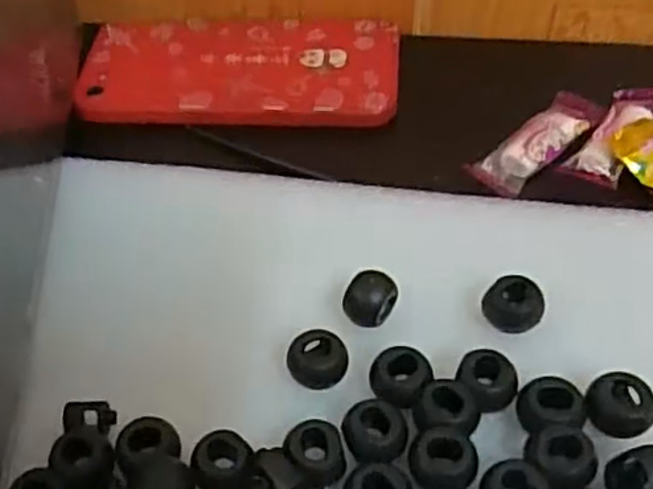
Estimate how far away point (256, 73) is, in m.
0.346
